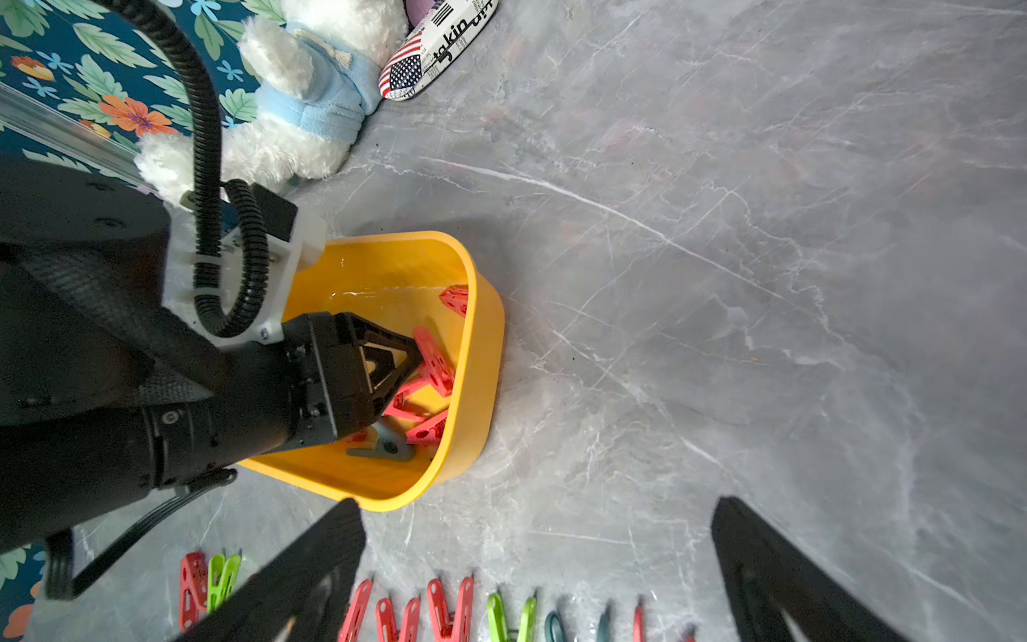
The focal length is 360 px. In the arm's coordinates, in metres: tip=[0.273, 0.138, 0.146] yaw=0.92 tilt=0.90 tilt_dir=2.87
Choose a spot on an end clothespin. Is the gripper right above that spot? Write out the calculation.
End clothespin: pixel (386, 620)
Going straight down, the gripper lands at: (629, 482)
Error right in the picture ≈ -0.170 m
Error up in the picture ≈ -0.088 m
Picture right, in the arm's axes = (cos(yaw), sin(yaw)) = (cos(0.92), sin(0.92)) = (0.606, 0.796)
Picture up, in the arm's axes = (-sin(yaw), cos(yaw)) = (-0.796, 0.606)
Move = error right · picture right + error up · picture up = -0.170 · (0.606, 0.796) + (-0.088) · (-0.796, 0.606) = (-0.033, -0.189) m
Target = tip + move = (0.273, 0.138) + (-0.033, -0.189) = (0.240, -0.051) m
Length of the move = √((-0.033)² + (-0.189)²) = 0.192 m
Lined up (within 0.02 m)? 0.192 ≥ 0.02, so no
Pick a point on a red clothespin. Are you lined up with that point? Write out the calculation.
Red clothespin: pixel (365, 589)
Going straight down, the gripper lands at: (629, 482)
Error right in the picture ≈ -0.192 m
Error up in the picture ≈ -0.073 m
Picture right, in the arm's axes = (cos(yaw), sin(yaw)) = (cos(0.92), sin(0.92)) = (0.606, 0.796)
Picture up, in the arm's axes = (-sin(yaw), cos(yaw)) = (-0.796, 0.606)
Move = error right · picture right + error up · picture up = -0.192 · (0.606, 0.796) + (-0.073) · (-0.796, 0.606) = (-0.058, -0.197) m
Target = tip + move = (0.273, 0.138) + (-0.058, -0.197) = (0.215, -0.059) m
Length of the move = √((-0.058)² + (-0.197)²) = 0.205 m
Lined up (within 0.02 m)? 0.205 ≥ 0.02, so no
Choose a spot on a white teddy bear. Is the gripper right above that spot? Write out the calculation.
White teddy bear: pixel (319, 61)
Going straight down, the gripper lands at: (629, 482)
Error right in the picture ≈ -0.238 m
Error up in the picture ≈ 0.334 m
Picture right, in the arm's axes = (cos(yaw), sin(yaw)) = (cos(0.92), sin(0.92)) = (0.606, 0.796)
Picture up, in the arm's axes = (-sin(yaw), cos(yaw)) = (-0.796, 0.606)
Move = error right · picture right + error up · picture up = -0.238 · (0.606, 0.796) + 0.334 · (-0.796, 0.606) = (-0.410, 0.013) m
Target = tip + move = (0.273, 0.138) + (-0.410, 0.013) = (-0.137, 0.151) m
Length of the move = √((-0.410)² + 0.013²) = 0.410 m
Lined up (within 0.02 m)? 0.410 ≥ 0.02, so no
